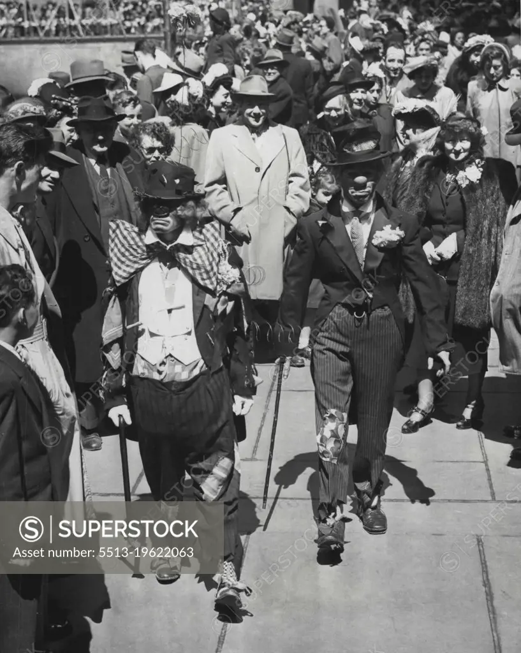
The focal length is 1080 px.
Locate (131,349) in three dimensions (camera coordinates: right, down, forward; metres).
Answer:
(-0.64, 0.12, 5.40)

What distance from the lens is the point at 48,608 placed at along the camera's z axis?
17.3 ft

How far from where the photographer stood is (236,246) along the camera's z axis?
912 cm

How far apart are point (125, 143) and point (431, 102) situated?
348 cm

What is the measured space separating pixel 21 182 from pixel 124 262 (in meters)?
0.63

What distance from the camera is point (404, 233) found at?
594 cm

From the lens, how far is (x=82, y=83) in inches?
323

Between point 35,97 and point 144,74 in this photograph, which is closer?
point 35,97

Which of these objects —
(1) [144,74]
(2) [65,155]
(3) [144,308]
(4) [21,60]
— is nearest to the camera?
(3) [144,308]

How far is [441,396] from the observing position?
8086mm

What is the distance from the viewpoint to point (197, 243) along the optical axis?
5.35m

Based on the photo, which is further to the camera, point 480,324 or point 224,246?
point 480,324

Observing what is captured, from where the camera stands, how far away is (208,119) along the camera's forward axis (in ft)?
34.4

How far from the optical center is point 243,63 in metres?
15.0

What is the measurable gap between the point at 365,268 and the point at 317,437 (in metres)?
0.97

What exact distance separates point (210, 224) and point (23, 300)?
1.42 m

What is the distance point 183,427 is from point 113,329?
613 millimetres

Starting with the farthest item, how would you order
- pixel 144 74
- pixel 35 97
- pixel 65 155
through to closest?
pixel 144 74
pixel 35 97
pixel 65 155

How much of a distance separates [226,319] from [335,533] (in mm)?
1363

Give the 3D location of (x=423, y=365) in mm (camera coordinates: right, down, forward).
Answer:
(1188, 281, 7887)

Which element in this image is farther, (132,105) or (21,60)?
(21,60)

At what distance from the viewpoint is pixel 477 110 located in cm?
1116

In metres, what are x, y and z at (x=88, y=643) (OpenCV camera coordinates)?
(-0.82, 1.51, 5.16)
